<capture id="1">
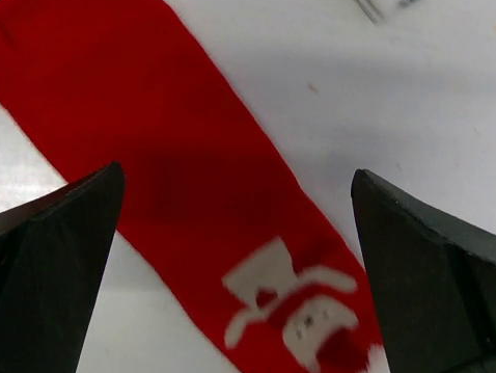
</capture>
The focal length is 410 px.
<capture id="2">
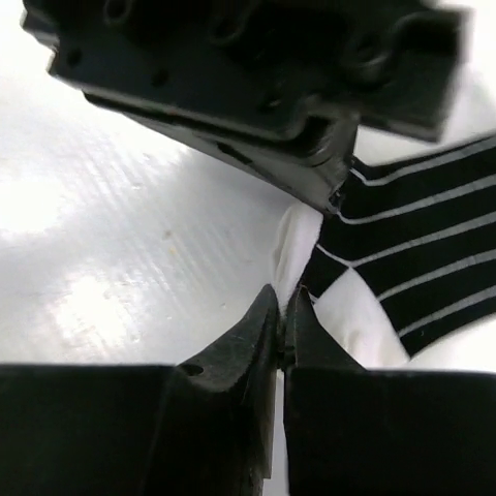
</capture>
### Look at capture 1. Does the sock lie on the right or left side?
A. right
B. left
B. left

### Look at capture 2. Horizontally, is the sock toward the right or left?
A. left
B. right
B. right

